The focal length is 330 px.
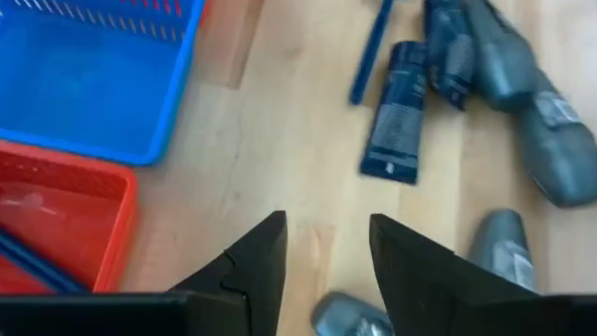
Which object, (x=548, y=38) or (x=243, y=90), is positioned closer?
(x=243, y=90)

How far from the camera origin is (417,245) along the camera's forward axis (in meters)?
0.079

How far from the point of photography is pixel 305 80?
250 mm

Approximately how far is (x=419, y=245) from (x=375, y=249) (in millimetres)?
22

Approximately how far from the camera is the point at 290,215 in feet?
0.731

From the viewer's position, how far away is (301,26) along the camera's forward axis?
0.860 feet

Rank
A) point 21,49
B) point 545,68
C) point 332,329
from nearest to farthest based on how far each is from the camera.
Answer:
point 332,329
point 21,49
point 545,68

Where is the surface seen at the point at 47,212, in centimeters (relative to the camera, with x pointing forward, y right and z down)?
(19.8, -15.4, 2.8)

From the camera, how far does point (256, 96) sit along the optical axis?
0.241 meters

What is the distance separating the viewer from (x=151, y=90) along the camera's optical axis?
22.6 centimetres

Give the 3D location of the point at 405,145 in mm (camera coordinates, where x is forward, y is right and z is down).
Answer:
(236, 78, -16)

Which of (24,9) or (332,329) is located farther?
(24,9)

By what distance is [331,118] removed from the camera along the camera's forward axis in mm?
246

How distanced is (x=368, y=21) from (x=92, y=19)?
0.686 ft

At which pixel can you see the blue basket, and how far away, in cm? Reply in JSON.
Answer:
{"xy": [85, 70], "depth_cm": 22.3}

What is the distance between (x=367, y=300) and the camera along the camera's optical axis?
0.216 meters

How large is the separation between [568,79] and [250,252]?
0.351 meters

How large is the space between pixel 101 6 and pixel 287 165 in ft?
0.536

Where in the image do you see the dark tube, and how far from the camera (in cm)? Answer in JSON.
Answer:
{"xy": [394, 112], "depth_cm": 23.5}
